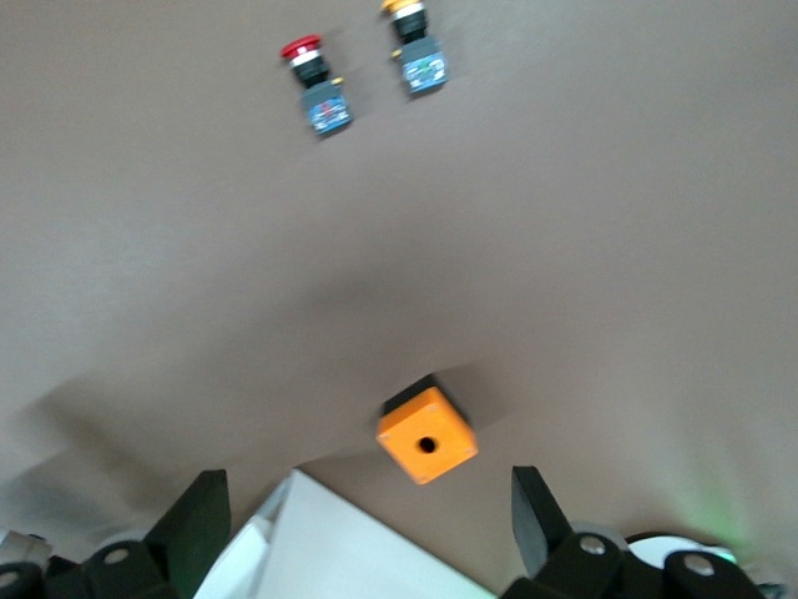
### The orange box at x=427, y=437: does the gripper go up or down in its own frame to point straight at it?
down

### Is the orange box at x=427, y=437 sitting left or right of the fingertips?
right

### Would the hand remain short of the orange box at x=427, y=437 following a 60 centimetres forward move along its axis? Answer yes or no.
no

